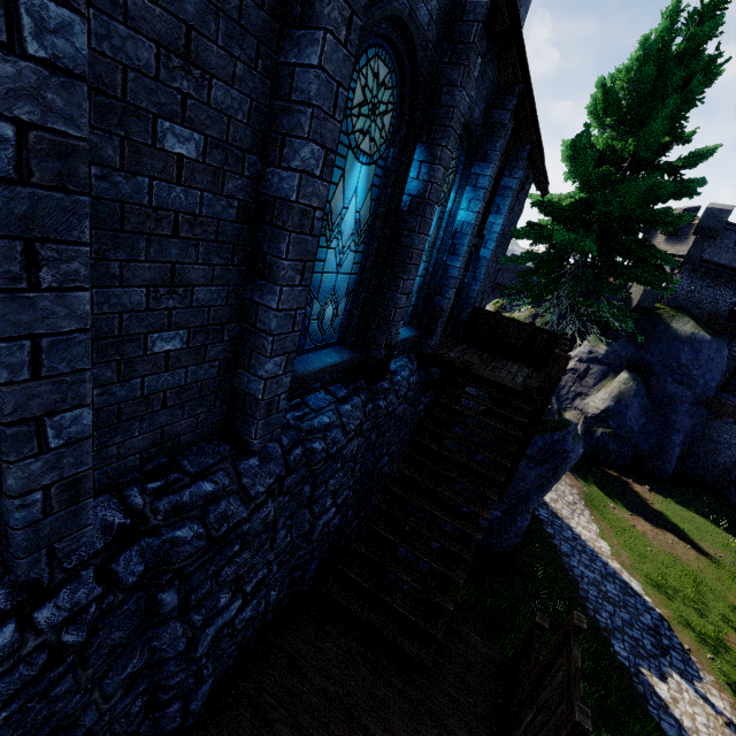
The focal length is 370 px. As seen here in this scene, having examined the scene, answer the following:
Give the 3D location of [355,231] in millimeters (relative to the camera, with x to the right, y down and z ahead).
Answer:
(-166, -1870, 5051)

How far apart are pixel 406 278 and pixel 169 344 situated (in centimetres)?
387

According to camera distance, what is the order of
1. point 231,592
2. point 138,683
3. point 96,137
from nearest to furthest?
point 96,137 < point 138,683 < point 231,592

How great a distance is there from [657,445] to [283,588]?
28513 millimetres

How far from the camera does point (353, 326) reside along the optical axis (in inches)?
233

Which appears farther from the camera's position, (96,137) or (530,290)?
(530,290)

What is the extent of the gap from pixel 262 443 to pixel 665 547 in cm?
2234

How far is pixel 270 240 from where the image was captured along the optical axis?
335 centimetres

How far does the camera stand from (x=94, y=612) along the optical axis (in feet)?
9.29

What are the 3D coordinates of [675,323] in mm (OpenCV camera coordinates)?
(21682, -3121, 25938)

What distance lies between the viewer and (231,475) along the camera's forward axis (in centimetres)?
388

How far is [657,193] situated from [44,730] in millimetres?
14902

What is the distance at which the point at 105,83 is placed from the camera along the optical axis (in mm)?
2090

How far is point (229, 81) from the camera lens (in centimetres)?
269

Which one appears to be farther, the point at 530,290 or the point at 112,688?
the point at 530,290

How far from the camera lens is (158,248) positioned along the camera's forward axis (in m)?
2.71

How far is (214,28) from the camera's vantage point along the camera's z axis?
97.3 inches

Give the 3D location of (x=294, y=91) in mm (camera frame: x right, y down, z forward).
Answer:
(-583, -2206, 2936)

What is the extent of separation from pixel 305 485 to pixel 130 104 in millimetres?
4382

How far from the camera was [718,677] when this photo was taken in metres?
12.1

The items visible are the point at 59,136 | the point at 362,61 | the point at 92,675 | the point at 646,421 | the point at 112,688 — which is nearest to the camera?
the point at 59,136

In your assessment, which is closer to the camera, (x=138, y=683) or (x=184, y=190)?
(x=184, y=190)

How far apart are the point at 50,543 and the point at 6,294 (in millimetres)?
1669
